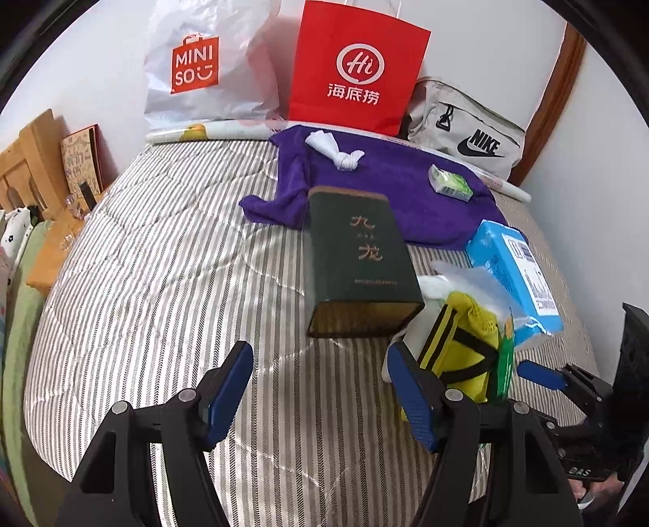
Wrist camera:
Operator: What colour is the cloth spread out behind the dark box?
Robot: The cloth is purple.
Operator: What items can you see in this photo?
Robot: Shopping bags, Nike pouch, purple cloth, dark box, small green packet, blue package, yellow item, striped bed, black grippers
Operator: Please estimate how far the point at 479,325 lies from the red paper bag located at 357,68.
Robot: approx. 443 mm
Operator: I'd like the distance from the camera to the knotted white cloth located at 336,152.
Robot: approx. 327 mm
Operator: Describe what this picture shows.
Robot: Black gripper jaws with blue pads reach over a striped bed holding shopping bags, a folded cloth, a dark box and several small packages.
